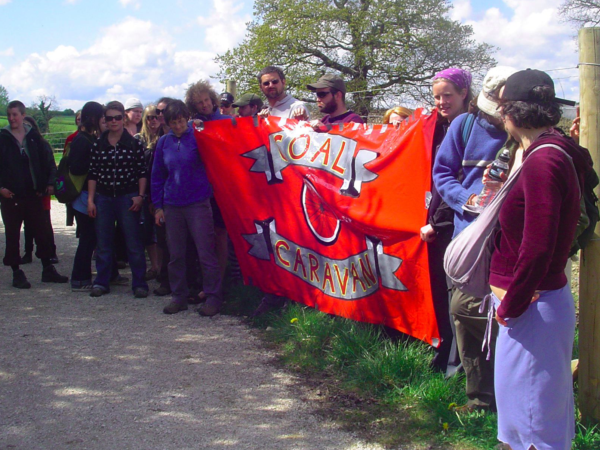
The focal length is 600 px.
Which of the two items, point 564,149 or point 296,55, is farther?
point 296,55

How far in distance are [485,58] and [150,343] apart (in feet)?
87.5

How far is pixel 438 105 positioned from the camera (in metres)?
3.94

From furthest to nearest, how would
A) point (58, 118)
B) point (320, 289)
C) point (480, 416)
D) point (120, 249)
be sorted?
point (58, 118) → point (120, 249) → point (320, 289) → point (480, 416)

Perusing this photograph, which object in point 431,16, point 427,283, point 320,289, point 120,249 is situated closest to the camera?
point 427,283

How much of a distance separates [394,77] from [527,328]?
27971mm

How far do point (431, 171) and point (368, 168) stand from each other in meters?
0.60

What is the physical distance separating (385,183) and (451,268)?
5.95 feet

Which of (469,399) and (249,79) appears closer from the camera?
(469,399)

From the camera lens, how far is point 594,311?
324 centimetres

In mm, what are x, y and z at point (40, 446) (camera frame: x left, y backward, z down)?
(1458, -3405, 1242)

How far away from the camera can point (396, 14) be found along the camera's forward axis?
2871cm

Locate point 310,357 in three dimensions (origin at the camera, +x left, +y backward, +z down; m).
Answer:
(-0.08, -4.55, 1.00)

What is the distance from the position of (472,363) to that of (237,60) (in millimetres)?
29670

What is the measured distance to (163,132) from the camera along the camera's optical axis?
22.8ft

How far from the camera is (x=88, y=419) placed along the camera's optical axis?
372cm

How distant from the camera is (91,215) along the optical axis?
648 cm

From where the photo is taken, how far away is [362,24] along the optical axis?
2891 centimetres

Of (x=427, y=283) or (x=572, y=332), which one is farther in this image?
(x=427, y=283)

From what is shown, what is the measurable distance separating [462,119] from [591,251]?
1050mm

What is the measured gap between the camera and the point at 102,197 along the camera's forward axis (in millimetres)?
6461

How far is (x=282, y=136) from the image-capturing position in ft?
17.6

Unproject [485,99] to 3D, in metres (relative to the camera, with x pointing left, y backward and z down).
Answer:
(-0.98, -3.14, -0.67)
